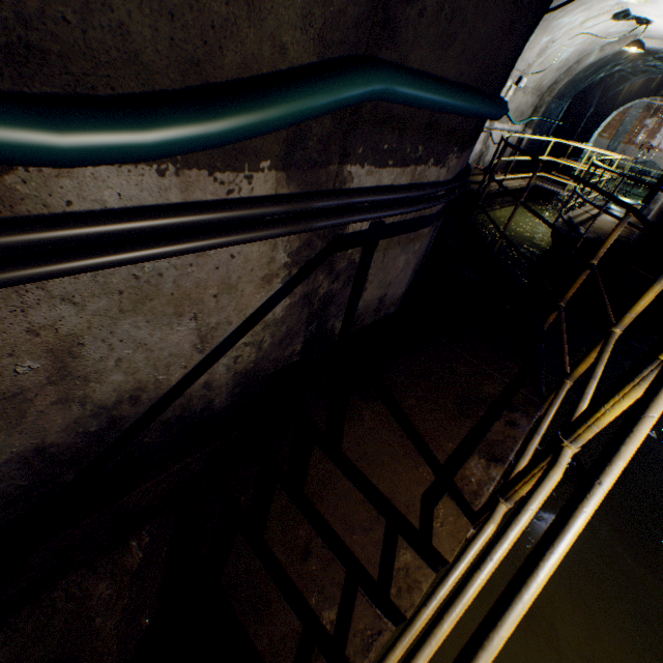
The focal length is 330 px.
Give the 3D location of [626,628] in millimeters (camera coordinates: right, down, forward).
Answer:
(2075, 2090, 2334)

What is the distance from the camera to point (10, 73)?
723 mm

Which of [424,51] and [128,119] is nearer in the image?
[128,119]

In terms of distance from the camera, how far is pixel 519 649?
2.13 metres

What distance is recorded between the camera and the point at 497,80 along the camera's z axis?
7.10ft

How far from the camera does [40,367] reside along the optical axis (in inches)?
45.1

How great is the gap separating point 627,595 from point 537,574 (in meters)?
2.94

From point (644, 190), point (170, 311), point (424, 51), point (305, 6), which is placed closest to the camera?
point (305, 6)

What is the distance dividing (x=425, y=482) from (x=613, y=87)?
19.9m

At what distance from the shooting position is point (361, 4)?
115cm

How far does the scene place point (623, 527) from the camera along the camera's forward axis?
293 centimetres

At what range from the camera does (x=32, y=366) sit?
3.69 ft

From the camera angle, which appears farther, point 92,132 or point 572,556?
point 572,556

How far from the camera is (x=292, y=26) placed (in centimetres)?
105

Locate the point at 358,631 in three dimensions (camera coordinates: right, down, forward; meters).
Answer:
(0.13, 1.38, 1.53)

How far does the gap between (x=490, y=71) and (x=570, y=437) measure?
6.62ft

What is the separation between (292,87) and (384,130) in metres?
0.72

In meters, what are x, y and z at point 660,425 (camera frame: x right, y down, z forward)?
(3.96, 1.13, 3.99)

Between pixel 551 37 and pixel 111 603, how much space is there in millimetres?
12251

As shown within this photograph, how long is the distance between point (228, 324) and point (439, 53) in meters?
1.64

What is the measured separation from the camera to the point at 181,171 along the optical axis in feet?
3.58

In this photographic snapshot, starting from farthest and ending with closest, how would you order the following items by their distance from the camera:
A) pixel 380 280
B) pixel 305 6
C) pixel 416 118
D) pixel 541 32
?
pixel 541 32, pixel 380 280, pixel 416 118, pixel 305 6

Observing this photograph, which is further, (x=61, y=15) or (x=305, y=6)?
(x=305, y=6)
